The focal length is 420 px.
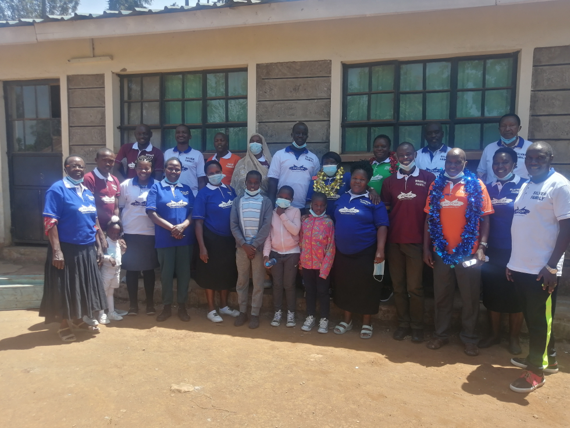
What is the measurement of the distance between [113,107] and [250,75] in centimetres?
221

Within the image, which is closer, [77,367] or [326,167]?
[77,367]

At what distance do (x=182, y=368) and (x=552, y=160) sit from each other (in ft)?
15.7

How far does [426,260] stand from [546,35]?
3.21 meters

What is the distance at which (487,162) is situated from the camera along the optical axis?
4582mm

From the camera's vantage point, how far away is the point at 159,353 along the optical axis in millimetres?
3887

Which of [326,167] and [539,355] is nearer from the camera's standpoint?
[539,355]

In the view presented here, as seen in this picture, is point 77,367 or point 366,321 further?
point 366,321

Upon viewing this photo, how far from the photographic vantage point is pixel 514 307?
391cm

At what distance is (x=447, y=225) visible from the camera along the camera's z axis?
154 inches

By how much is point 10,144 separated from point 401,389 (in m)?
6.93

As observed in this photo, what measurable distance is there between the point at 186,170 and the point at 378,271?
2.69m

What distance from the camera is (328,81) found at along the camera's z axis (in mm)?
5578

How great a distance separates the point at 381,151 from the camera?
4.64m

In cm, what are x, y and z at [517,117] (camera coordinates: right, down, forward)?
(246, -102, 439)

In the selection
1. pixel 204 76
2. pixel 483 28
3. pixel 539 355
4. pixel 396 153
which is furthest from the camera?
pixel 204 76

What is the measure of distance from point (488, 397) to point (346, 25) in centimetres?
454

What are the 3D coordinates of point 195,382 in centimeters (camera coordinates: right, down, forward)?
(-72, 135, 333)

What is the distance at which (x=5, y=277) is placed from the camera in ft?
18.6

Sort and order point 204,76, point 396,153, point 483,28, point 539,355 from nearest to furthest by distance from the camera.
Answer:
point 539,355 < point 396,153 < point 483,28 < point 204,76

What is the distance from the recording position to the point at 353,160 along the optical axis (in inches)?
216

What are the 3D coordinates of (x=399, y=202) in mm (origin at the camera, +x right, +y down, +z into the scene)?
(1152, -111, 4164)

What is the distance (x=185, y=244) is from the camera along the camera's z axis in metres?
4.75
